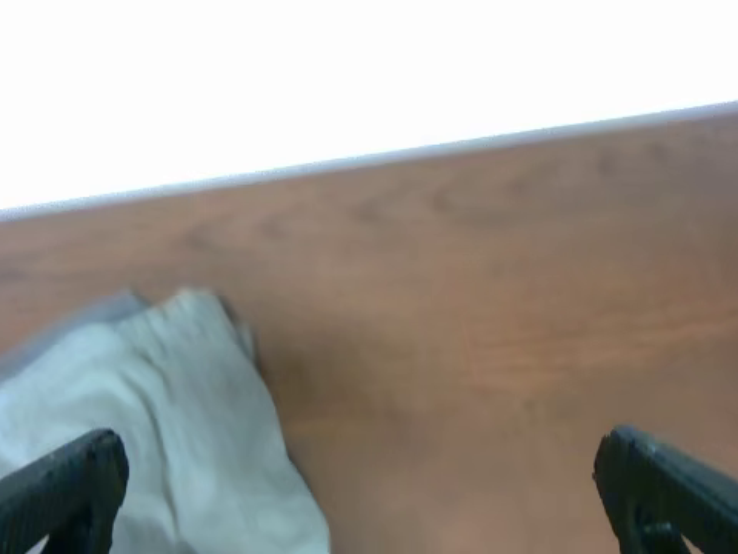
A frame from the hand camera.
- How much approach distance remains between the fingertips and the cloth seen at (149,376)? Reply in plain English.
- Looking down the gripper's axis, the fingertips are behind the cloth seen at (149,376) by 221 mm.
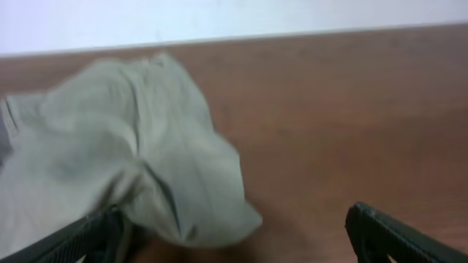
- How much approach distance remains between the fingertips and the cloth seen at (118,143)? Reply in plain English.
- Looking down the gripper's axis, the fingertips are behind the cloth seen at (118,143) by 120 mm.
